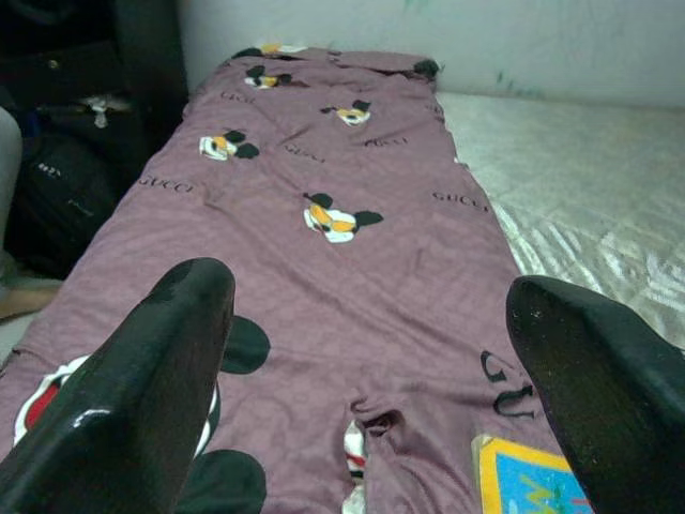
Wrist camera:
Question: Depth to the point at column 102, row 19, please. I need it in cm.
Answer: About 91.4 centimetres.

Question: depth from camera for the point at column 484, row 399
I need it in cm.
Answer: About 43.1 centimetres.

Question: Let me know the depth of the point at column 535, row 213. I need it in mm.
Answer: About 795 millimetres.

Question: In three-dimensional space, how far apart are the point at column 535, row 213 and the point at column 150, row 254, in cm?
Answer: About 65.5 centimetres.

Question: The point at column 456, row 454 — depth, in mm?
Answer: About 345 millimetres.

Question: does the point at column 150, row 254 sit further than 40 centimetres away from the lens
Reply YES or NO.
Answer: YES.

